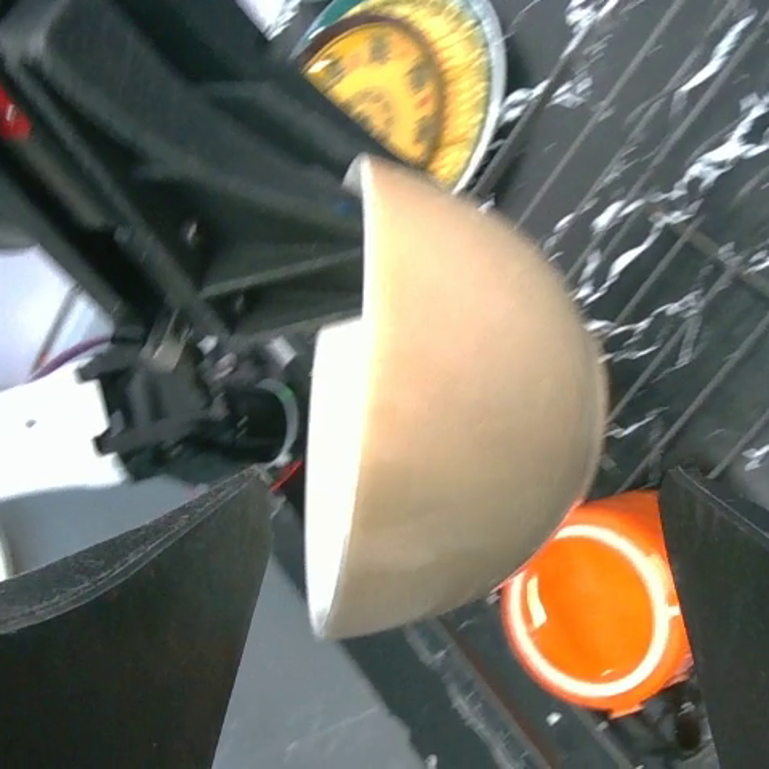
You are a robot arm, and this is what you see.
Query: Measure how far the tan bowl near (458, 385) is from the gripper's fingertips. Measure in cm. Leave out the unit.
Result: 2.9
